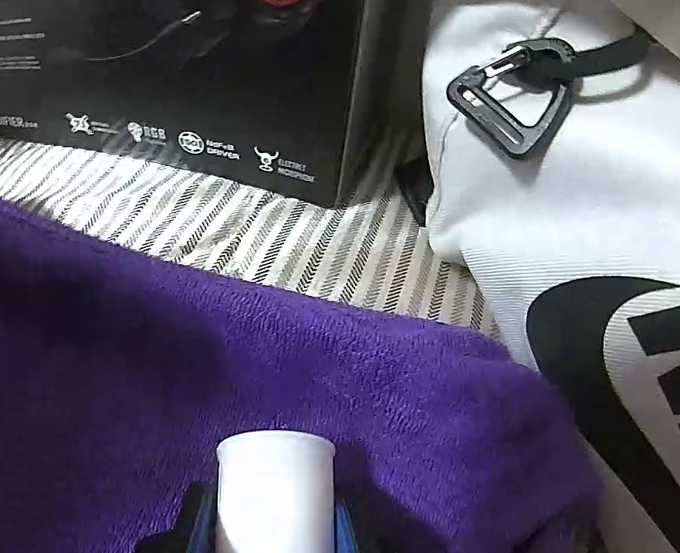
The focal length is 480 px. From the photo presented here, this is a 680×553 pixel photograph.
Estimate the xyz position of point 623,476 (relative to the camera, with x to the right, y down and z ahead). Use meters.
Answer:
(0.073, 0.044, 0.096)

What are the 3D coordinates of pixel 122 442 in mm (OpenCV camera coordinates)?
(-62, 46, 119)

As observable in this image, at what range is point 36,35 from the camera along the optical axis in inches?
6.31

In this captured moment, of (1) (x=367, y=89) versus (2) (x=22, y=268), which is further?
(1) (x=367, y=89)

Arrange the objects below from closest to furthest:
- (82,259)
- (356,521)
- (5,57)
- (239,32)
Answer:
(356,521) < (82,259) < (239,32) < (5,57)

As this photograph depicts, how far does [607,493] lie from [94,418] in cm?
14.7

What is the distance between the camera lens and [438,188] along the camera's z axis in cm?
16.9

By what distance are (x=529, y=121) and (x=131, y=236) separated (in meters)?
0.150

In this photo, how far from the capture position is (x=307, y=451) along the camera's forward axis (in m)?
0.100

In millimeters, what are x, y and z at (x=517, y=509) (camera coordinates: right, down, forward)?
(44, 52, 97)

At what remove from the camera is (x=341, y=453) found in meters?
0.118

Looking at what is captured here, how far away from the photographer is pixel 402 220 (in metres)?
0.204

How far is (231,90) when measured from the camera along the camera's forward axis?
0.554 feet

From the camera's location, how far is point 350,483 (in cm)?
11.5

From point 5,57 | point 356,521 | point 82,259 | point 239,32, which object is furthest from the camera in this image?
point 5,57

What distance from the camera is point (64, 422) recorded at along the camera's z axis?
120mm

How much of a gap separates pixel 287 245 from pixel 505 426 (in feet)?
0.360

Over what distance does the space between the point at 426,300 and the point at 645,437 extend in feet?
0.320

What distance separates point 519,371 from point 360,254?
0.086 m

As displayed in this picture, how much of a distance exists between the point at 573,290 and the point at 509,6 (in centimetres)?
8.9

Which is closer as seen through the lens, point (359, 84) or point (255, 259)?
point (359, 84)

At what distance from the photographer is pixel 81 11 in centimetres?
14.9

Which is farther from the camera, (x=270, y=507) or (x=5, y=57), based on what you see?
(x=5, y=57)
